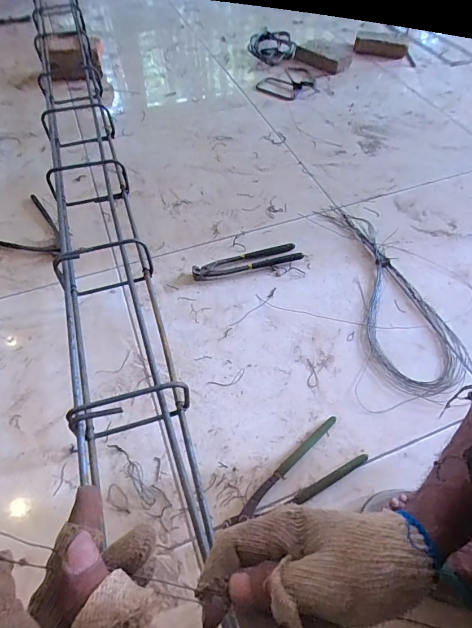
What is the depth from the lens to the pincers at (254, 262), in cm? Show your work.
Opposite edges: (193, 279), (303, 253)
Physical size across the view ≈ 22.6 cm
Size in the image = sqrt((303 - 193)^2 + (279 - 253)^2) = 113 px
Focal length ≈ 380 px
Depth = focal length * physical size / size in the image = 380 * 22.6 / 113 = 76.0 cm
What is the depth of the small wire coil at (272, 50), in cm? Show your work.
Opposite edges: (247, 47), (296, 47)
Physical size across the view ≈ 13.6 cm
Size in the image = 296 - 247 = 49 px
Depth = focal length * physical size / size in the image = 380 * 13.6 / 49 = 105.5 cm
